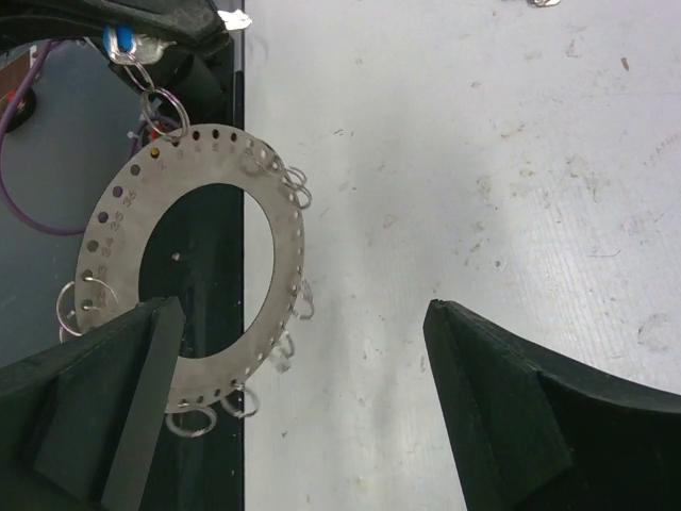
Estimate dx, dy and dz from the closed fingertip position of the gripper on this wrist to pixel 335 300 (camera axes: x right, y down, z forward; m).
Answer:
(0.008, 0.020, 0.242)

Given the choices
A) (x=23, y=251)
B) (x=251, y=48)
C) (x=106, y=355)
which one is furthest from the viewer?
(x=23, y=251)

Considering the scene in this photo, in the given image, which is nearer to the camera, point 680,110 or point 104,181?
point 680,110

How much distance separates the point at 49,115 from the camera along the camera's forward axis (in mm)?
676

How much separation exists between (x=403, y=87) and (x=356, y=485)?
0.344m

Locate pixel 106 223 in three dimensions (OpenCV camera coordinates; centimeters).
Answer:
(-9.2, -1.3, 17.6)

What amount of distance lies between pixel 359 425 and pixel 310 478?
2.19 inches

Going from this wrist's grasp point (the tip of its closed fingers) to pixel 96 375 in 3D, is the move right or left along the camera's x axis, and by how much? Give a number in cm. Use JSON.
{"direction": "left", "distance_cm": 3.7}

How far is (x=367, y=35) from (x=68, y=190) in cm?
43.0

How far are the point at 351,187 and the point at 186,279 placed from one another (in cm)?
19.0

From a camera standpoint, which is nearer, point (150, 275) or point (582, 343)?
point (582, 343)

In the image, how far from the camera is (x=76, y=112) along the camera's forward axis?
0.648 m

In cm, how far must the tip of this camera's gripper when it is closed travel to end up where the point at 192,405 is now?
8.3

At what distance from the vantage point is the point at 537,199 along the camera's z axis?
1.166 feet

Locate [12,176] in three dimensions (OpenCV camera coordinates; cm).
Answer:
(-49.7, -12.0, 66.1)

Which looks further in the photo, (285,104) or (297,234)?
(285,104)

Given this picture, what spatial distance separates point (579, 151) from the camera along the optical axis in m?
0.356

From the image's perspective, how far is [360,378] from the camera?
0.360 m

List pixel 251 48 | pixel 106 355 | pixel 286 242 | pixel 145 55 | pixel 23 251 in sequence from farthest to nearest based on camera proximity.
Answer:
pixel 23 251 > pixel 251 48 > pixel 286 242 > pixel 145 55 > pixel 106 355

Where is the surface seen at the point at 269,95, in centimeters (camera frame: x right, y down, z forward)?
(-7.9, -17.7, 50.7)

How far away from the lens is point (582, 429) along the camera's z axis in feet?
0.226

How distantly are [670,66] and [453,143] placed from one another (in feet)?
0.526

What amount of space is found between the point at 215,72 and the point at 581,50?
1.240 ft

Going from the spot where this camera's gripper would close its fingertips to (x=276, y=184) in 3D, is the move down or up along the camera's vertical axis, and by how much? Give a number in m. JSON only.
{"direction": "up", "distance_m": 0.052}

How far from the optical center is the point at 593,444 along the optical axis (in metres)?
0.066

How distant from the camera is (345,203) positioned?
419 millimetres

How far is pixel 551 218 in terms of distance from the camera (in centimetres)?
34.7
